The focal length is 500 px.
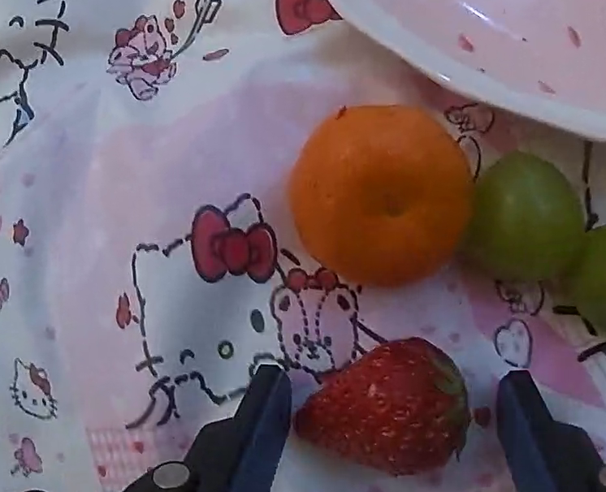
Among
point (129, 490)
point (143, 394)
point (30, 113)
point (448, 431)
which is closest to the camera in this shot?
point (129, 490)

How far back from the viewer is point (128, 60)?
0.17 m

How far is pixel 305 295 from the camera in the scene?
130 mm

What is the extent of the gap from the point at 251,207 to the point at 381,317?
44mm

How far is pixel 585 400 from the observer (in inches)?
4.19

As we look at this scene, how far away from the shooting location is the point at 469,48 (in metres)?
0.15

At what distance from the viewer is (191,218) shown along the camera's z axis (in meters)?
0.13

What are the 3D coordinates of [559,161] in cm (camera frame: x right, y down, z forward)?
(7.4, -2.5, 13.1)

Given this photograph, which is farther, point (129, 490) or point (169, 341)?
point (169, 341)

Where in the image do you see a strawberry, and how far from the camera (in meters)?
[385, 407], 0.098 meters

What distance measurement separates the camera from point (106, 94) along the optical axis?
0.15 m

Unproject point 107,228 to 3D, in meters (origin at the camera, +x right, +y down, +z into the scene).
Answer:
(-0.055, -0.005, 0.133)

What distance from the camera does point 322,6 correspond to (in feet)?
0.49

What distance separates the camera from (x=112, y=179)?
0.448 ft

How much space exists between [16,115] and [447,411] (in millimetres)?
170

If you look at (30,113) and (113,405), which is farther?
(30,113)

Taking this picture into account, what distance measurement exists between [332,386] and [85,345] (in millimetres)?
72
